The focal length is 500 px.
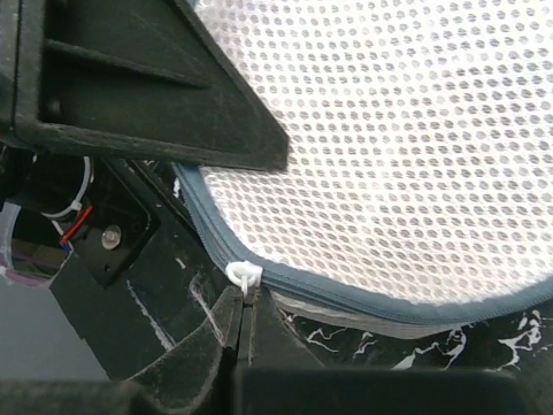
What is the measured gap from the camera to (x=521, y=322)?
0.24 metres

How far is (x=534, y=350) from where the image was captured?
0.23 metres

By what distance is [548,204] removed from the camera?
14.2 centimetres

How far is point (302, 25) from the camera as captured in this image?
0.526 feet

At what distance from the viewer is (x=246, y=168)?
0.16m

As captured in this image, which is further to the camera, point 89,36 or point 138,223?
point 138,223

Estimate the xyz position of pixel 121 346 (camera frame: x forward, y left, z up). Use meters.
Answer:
(0.355, 0.113, -0.101)

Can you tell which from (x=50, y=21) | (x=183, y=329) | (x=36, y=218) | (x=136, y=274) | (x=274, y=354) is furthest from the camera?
(x=36, y=218)

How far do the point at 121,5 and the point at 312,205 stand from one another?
0.258 ft

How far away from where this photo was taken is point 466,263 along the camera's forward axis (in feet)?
0.48

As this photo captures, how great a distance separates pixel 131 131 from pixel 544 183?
0.12m

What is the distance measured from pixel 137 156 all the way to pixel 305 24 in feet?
0.22

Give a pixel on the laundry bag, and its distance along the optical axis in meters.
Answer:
(450, 109), 0.147 meters

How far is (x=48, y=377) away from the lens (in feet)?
1.26

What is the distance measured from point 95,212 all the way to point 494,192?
0.33 metres

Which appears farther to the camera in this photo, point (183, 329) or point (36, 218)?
point (36, 218)

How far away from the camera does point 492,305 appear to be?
0.15 metres

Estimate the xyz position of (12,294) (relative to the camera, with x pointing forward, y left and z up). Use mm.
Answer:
(434, 236, -78)
